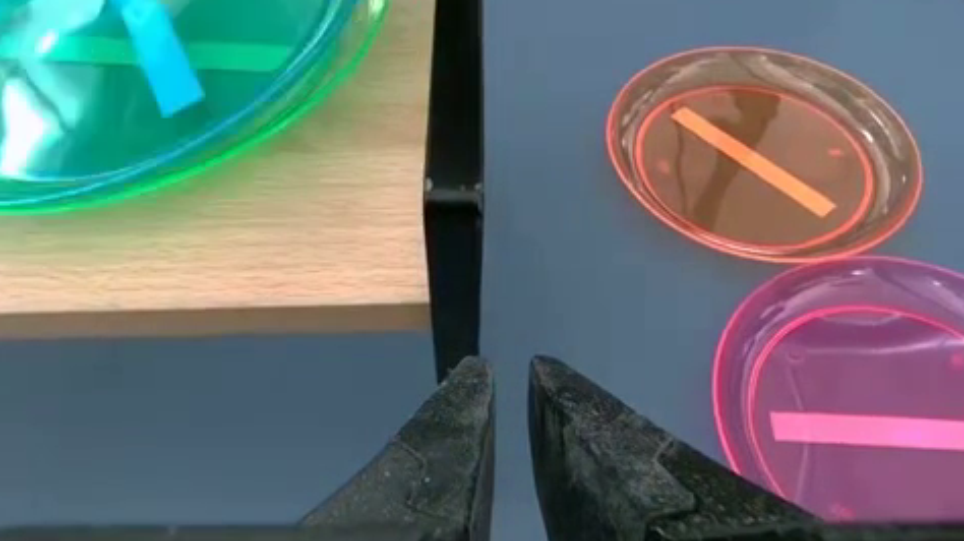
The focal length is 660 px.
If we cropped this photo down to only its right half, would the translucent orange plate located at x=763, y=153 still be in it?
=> yes
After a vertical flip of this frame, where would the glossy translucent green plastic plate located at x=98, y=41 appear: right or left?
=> left
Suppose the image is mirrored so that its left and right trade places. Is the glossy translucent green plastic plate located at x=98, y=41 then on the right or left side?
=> right
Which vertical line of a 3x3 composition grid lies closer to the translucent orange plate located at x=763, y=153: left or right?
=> right
